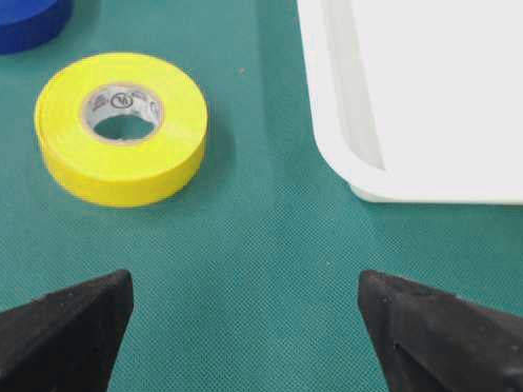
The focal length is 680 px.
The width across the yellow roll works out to 7.1 cm.
